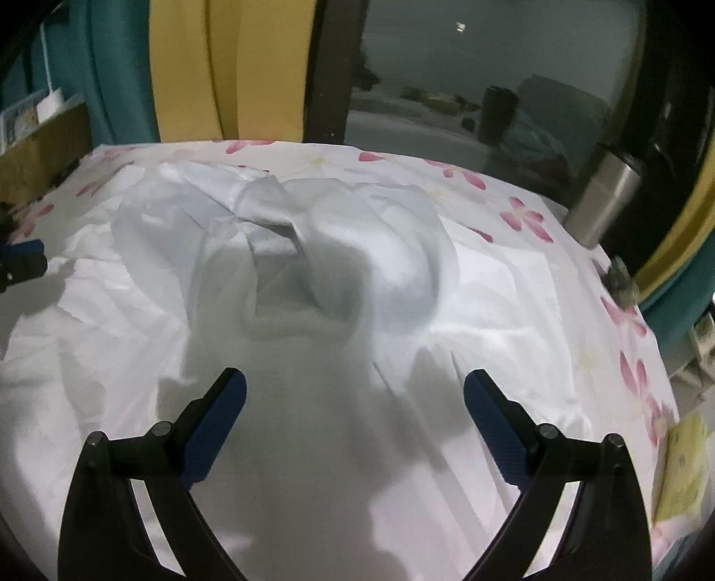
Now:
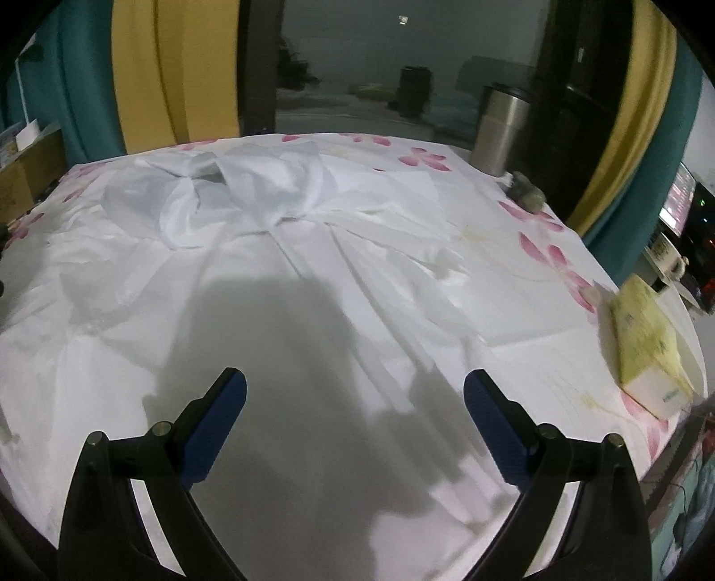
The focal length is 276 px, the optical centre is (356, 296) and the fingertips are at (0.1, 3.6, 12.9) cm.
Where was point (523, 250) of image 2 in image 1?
[622, 378]
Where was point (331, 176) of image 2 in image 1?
[460, 264]
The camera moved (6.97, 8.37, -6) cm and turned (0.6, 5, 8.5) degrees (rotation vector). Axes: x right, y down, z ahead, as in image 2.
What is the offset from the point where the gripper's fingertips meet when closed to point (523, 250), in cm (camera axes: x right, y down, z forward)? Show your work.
Match in image 1: (622, 378)
Lens distortion: too large to triangulate
Depth ~ 23.2 cm
Right of the camera ~ 16.5 cm
Down from the camera ~ -4.5 cm
Offset = (right, down, depth) - fingertips = (16.5, -4.5, 23.2) - (0.1, 3.6, 12.9) = (16.4, -8.1, 10.3) cm
Between the fingers? no
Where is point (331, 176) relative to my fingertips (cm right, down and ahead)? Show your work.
Match in image 1: (460, 264)
Lens distortion: small
Corrected for the turn = (460, 264) rotated by (-0.6, -5, -8.5) degrees = (428, 255)
Shift in x = 428 - 331 = 97 px
Pixels from centre = 428 - 356 = 72 px
Depth = (focal length * move right - pixels from centre * move ahead) / shift = (276 * 6.97 - 72 * (-6)) / 97 = (1923.72 - (-432)) / 97 = 2355.72 / 97 = 24.3 cm
Right of the camera ~ -2.4 cm
Down from the camera ~ -11.3 cm
Offset = (right, down, depth) - fingertips = (-2.4, -11.3, 24.3) - (0.1, 3.6, 12.9) = (-2.5, -14.9, 11.4) cm
Between the fingers? no
